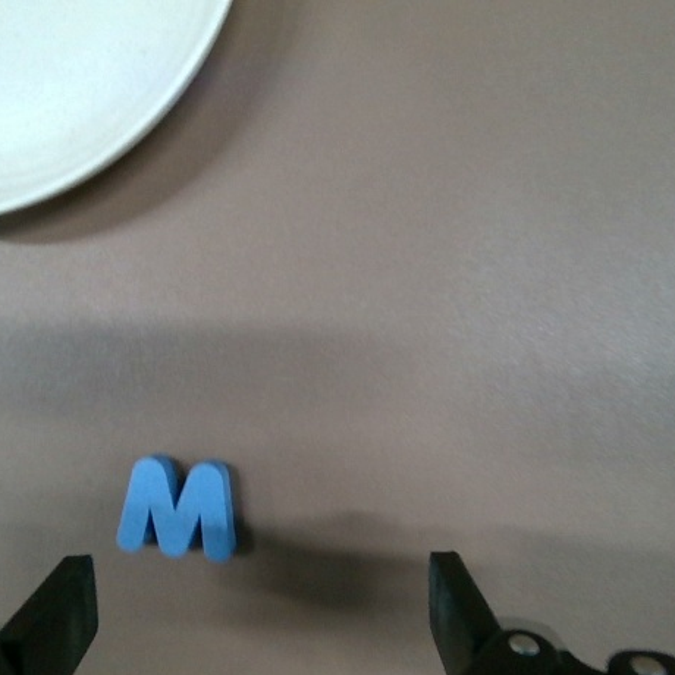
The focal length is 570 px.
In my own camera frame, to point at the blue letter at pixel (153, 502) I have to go up.
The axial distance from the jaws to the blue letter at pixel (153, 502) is 1.9 cm.
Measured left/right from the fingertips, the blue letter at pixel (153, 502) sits 3.6 cm to the left.
